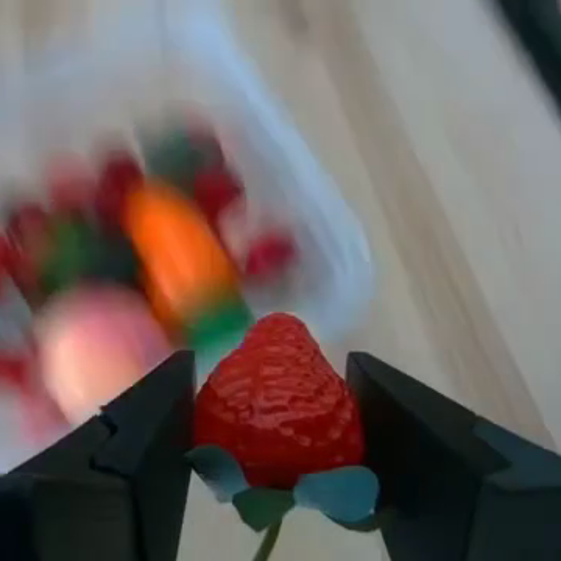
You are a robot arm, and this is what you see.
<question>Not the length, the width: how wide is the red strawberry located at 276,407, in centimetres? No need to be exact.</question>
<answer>Around 2 centimetres, I'd say.</answer>
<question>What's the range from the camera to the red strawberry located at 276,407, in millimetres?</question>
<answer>Estimated at 81 millimetres.</answer>
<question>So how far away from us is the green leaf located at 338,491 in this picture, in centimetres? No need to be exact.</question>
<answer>Close to 8 centimetres.</answer>
